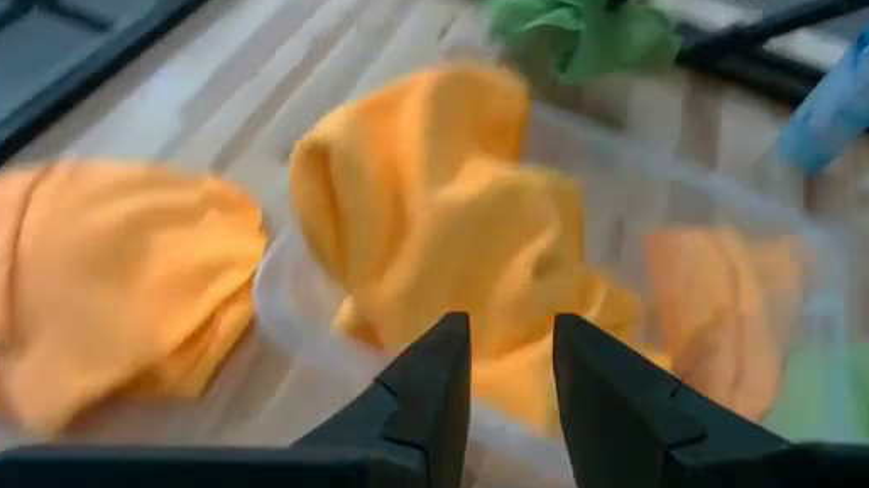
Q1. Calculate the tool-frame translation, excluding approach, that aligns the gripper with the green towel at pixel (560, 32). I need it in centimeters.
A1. Right by 6.7 centimeters, up by 6.8 centimeters

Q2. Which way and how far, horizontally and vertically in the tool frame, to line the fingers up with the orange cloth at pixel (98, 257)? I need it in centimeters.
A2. Left by 24.0 centimeters, down by 6.5 centimeters

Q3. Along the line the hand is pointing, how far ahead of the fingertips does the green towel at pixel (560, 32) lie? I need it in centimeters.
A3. Around 40.8 centimeters

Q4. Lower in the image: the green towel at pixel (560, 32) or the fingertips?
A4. The fingertips

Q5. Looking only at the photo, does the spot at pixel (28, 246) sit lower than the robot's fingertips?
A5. No

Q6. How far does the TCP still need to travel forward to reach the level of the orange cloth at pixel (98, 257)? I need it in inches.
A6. Around 8.5 inches

